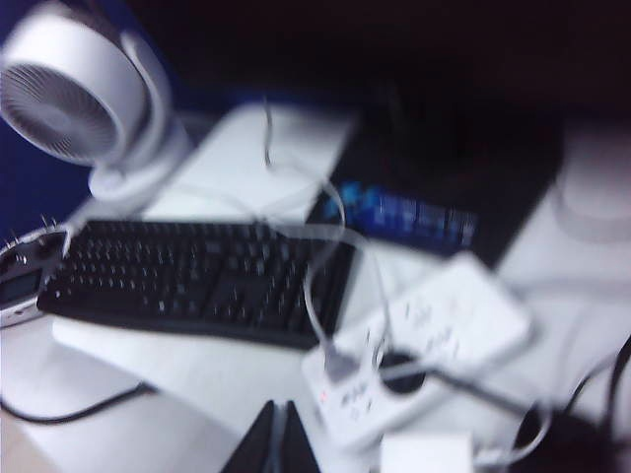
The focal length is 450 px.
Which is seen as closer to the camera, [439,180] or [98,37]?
[439,180]

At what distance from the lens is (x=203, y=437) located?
47.7 centimetres

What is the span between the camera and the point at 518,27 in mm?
312

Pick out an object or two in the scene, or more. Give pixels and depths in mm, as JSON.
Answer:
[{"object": "keyboard", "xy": [198, 281], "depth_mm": 523}]

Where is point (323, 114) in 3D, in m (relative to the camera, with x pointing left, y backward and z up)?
(-0.004, -0.657, 0.176)

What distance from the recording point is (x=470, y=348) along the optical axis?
35.8 centimetres

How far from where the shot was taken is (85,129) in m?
0.701

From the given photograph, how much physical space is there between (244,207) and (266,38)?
225 millimetres

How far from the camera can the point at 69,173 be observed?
0.809 meters

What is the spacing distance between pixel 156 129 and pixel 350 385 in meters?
0.563

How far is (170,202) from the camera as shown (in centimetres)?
66.6

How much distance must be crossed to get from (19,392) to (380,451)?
20.09 inches

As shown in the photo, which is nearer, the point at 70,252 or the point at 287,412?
the point at 287,412

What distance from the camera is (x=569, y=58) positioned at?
12.32 inches

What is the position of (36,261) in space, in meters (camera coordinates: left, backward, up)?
(0.443, -0.703, -0.042)

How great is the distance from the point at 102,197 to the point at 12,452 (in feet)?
1.276

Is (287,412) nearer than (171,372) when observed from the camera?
Yes

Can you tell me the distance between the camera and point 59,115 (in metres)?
0.682
